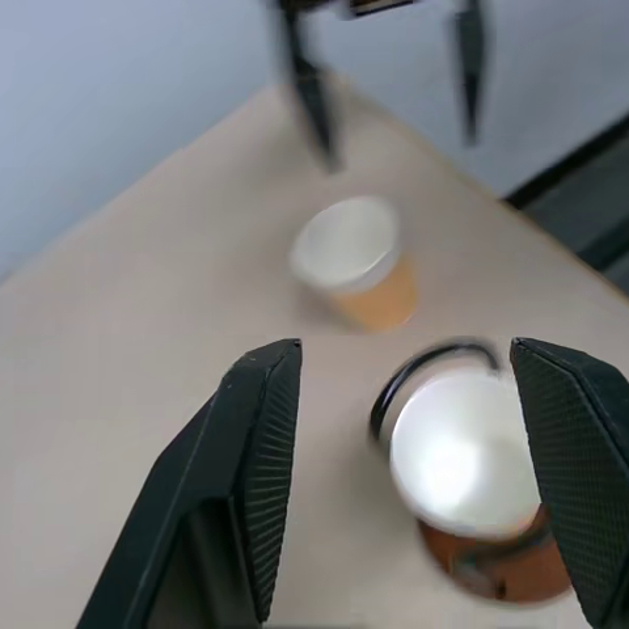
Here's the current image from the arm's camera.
the tan paper cup @ x=347, y=254 physical width: 68 millimetres.
